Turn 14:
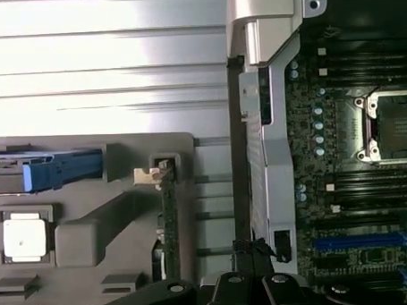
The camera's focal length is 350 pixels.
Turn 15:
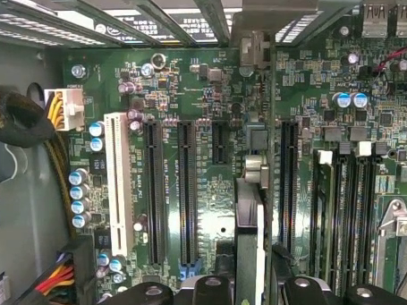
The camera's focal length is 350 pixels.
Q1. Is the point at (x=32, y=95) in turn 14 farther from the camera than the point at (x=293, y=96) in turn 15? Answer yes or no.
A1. yes

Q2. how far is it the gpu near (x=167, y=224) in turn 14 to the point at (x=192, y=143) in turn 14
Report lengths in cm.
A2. 10.0 cm

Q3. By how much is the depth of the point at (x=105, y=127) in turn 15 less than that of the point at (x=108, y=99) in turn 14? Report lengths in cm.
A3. 17.5 cm

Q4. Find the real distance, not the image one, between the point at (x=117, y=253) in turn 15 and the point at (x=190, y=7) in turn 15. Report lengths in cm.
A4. 15.6 cm

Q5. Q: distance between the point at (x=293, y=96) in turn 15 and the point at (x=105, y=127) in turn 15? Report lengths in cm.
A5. 11.2 cm

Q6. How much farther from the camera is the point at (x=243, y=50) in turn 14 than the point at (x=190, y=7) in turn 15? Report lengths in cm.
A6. 17.6 cm

